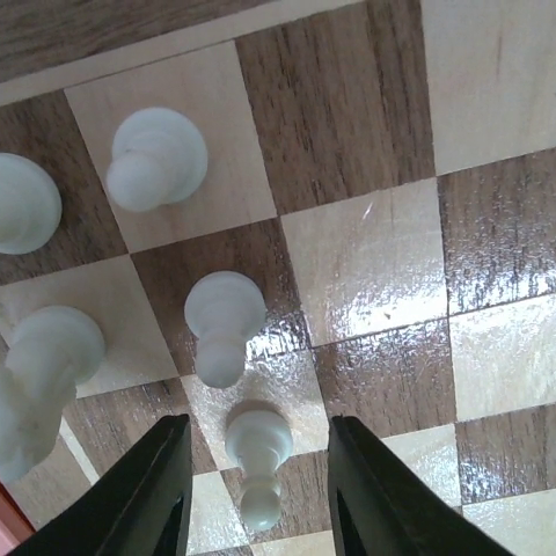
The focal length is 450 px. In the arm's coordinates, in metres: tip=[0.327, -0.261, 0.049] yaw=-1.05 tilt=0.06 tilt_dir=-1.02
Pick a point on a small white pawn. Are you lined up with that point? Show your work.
Small white pawn: pixel (225, 304)
Spot straight below the gripper: (262, 443)
Error right in the image ≈ -0.007 m
Error up in the image ≈ 0.033 m
Image right, in the arm's axes = (cos(yaw), sin(yaw)) = (cos(-1.05), sin(-1.05)) = (0.498, -0.867)
Image up, in the arm's axes = (-sin(yaw), cos(yaw)) = (0.867, 0.498)
Move = error right × image right + error up × image up = -0.007 × (0.498, -0.867) + 0.033 × (0.867, 0.498) = (0.025, 0.023) m
Target = tip + move = (0.327, -0.261) + (0.025, 0.023) = (0.352, -0.238) m
Length of the move = √(0.025² + 0.023²) = 0.034 m
Lined up (within 0.02 m)? 0.034 ≥ 0.02, so no
